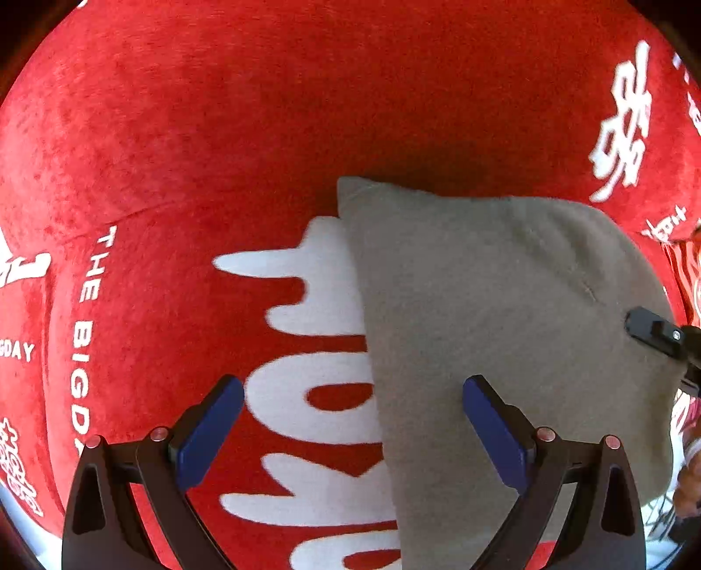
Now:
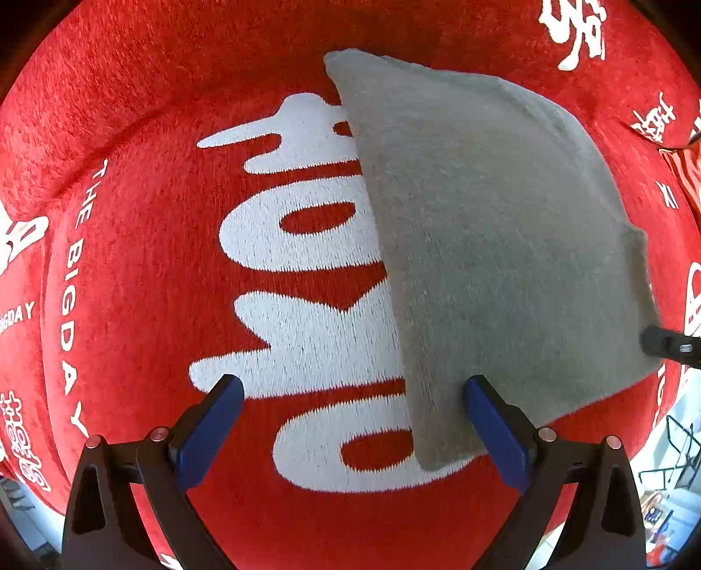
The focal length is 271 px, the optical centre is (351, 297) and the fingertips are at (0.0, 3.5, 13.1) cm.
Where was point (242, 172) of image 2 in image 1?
[267, 323]
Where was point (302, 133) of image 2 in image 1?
[330, 277]
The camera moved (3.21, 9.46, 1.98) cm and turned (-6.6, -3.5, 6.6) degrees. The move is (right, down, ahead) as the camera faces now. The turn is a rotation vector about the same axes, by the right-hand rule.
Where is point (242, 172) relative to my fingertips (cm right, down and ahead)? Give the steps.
Match in image 1: (267, 323)
Lens distortion: too large to triangulate
Depth ~ 17.3 cm
Right of the camera ~ -8.0 cm
Down from the camera ~ -9.3 cm
From the fingertips = (right, down, depth) - fingertips = (-8.0, -9.3, 17.3) - (0.0, 3.5, 13.1) = (-8.0, -12.8, 4.2) cm
Between the fingers? no
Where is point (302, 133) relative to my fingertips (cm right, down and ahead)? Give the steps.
Match in image 1: (330, 277)
Lens distortion: too large to triangulate
Depth ~ 17.9 cm
Right of the camera ~ -3.8 cm
Down from the camera ~ -12.7 cm
From the fingertips = (right, down, depth) - fingertips = (-3.8, -12.7, 17.9) - (0.0, 3.5, 13.1) = (-3.8, -16.2, 4.8) cm
Between the fingers? no
